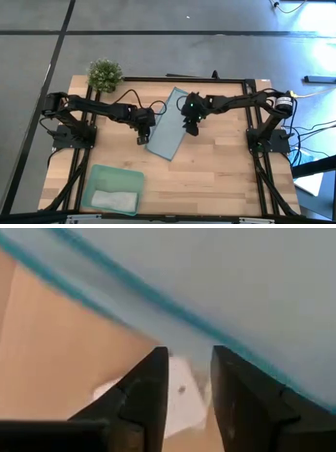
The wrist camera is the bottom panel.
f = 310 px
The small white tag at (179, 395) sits 5.5 cm from the gripper's fingertips.
